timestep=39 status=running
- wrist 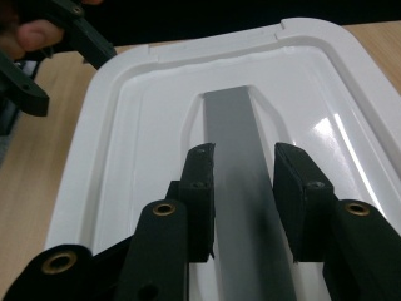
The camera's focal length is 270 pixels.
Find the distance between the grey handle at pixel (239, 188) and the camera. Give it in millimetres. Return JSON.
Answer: {"value_mm": 107}
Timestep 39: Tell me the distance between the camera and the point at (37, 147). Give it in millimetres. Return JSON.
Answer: {"value_mm": 326}
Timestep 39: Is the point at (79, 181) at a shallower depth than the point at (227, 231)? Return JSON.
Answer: {"value": false}
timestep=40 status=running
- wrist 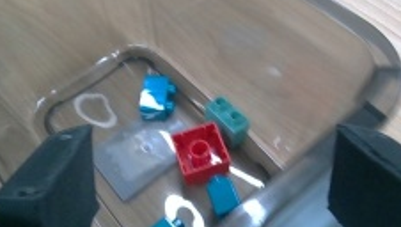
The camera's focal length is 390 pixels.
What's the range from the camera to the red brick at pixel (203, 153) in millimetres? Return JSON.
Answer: {"value_mm": 264}
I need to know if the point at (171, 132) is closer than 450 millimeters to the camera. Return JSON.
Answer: {"value": true}
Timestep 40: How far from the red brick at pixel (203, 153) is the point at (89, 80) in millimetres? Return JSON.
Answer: {"value_mm": 127}
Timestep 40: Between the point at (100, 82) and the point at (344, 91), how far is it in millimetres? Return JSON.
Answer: {"value_mm": 207}
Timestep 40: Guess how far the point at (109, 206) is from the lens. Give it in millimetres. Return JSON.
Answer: {"value_mm": 262}
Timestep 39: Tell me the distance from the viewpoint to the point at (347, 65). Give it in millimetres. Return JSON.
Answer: {"value_mm": 163}
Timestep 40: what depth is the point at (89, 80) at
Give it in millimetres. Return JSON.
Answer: {"value_mm": 325}
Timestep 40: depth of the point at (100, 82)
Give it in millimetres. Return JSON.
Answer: {"value_mm": 324}
